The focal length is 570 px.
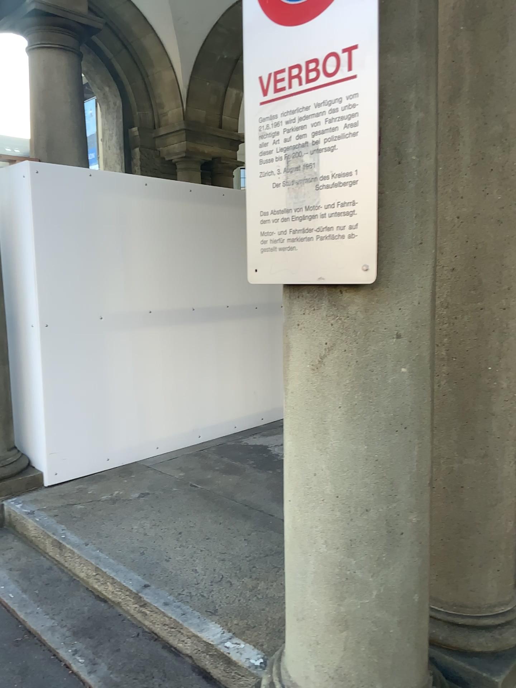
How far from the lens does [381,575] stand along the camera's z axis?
147 cm

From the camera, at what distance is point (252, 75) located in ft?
4.88

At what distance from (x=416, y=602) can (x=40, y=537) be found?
2.34 meters

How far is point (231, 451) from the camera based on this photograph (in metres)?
4.48

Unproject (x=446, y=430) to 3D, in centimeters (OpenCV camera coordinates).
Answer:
(66, 32, 198)

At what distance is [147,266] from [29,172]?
103 centimetres

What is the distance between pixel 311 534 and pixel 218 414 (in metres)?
3.38

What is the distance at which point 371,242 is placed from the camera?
1.32 meters

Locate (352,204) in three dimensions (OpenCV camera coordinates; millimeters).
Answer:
(218, -303, 1307)

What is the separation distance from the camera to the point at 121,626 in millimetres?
2510

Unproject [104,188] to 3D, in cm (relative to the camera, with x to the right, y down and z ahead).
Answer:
(-105, -103, 395)

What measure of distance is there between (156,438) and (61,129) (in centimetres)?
231

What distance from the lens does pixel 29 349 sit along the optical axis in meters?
3.79

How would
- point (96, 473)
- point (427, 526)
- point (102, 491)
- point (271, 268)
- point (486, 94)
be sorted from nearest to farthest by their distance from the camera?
point (271, 268) → point (486, 94) → point (427, 526) → point (102, 491) → point (96, 473)

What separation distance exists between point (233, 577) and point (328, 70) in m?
2.19

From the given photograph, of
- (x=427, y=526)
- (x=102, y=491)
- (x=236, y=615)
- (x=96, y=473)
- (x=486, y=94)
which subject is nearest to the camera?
(x=486, y=94)

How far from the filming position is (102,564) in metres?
2.84

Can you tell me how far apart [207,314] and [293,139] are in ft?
11.0

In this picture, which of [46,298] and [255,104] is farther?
[46,298]

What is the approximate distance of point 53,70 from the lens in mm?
3781

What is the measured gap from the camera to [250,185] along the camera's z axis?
5.02 feet

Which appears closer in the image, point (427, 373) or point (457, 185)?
point (427, 373)

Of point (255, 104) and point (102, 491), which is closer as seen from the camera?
point (255, 104)
